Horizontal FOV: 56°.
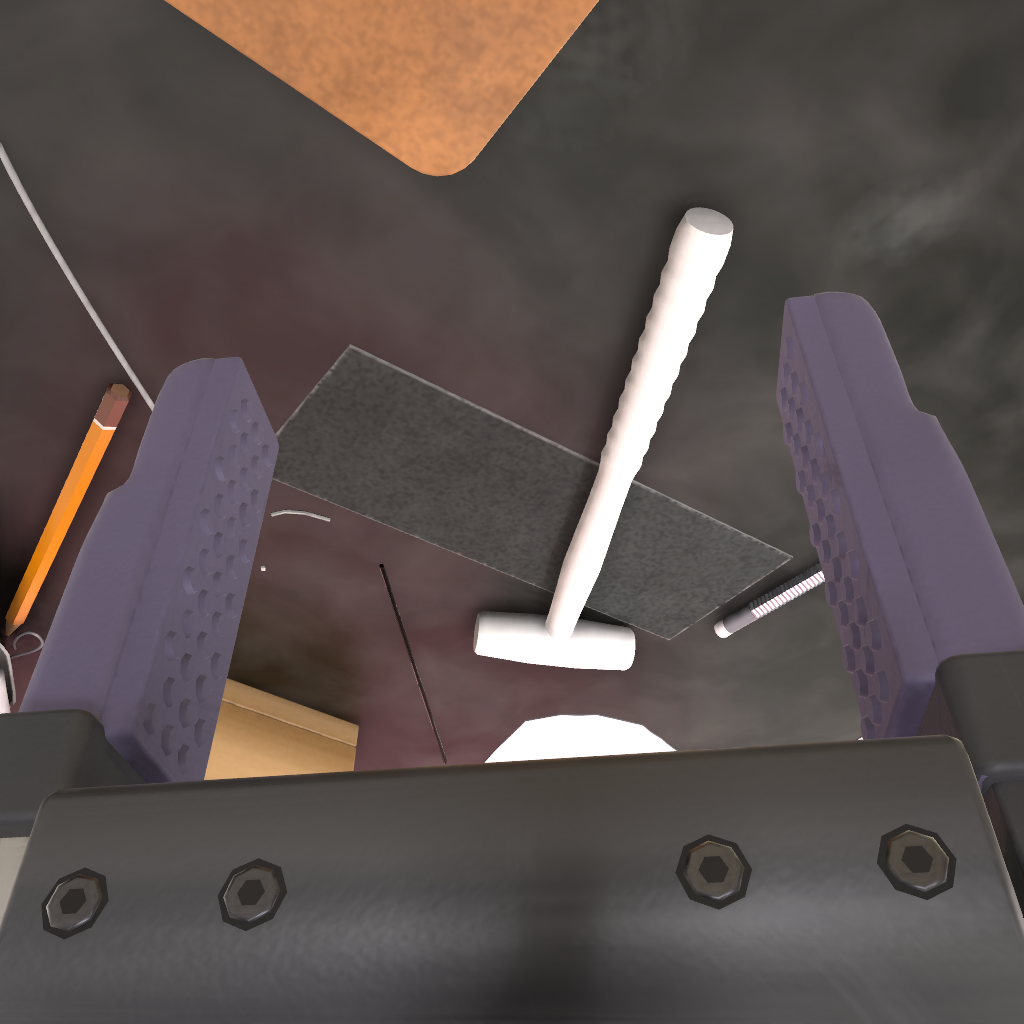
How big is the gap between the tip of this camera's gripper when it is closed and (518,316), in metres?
0.17

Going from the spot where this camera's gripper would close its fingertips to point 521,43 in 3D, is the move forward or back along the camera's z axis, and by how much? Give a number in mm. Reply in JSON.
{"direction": "forward", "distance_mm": 103}

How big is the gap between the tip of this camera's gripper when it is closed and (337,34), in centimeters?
14.6

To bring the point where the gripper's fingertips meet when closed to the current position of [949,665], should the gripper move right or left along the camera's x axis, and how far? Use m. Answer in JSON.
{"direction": "right", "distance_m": 0.037}

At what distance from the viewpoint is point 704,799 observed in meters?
0.07

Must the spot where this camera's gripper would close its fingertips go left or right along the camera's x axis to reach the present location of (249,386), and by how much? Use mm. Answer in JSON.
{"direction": "left", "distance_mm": 35}

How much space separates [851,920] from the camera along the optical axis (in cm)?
6.1

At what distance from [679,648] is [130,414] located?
0.25 m

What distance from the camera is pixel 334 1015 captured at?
0.06 metres

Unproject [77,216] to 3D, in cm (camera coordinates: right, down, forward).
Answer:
(-12.2, -8.3, 27.2)

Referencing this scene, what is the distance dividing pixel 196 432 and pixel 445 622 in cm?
30.4

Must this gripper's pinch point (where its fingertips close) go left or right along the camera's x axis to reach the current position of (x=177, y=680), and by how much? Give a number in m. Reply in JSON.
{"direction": "left", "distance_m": 0.035}

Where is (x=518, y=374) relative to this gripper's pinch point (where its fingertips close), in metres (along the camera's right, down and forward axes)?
(0.002, -0.026, 0.185)

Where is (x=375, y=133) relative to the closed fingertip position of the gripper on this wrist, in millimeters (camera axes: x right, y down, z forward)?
(-35, -79, 120)

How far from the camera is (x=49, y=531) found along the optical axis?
36.2 cm

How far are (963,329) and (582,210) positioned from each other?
0.416 feet

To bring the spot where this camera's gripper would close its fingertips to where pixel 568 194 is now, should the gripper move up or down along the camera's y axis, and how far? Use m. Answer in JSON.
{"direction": "up", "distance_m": 0.069}

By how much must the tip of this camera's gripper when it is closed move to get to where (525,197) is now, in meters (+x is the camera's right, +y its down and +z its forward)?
(0.003, -0.069, 0.139)

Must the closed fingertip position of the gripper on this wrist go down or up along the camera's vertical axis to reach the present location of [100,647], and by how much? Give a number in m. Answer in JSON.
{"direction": "down", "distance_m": 0.032}

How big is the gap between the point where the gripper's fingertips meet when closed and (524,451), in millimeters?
210
